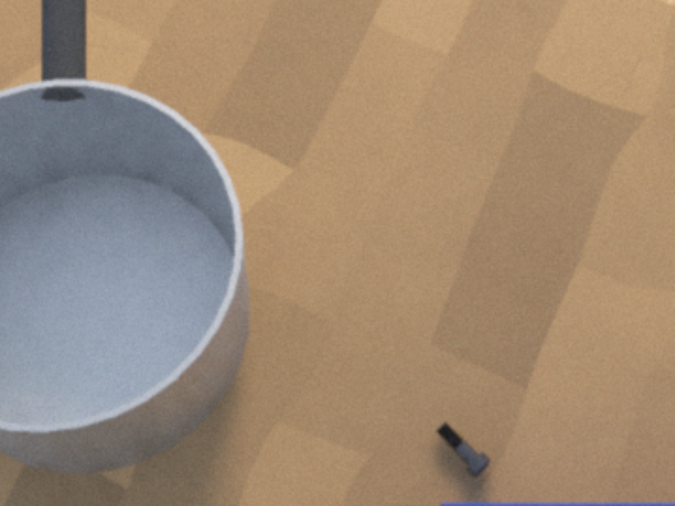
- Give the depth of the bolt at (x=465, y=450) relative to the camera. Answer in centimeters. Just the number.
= 58.4
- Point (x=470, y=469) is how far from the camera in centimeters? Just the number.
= 58.1
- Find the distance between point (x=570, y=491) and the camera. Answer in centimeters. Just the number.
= 58.7
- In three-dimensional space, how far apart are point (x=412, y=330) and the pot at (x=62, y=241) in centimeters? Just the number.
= 19.0
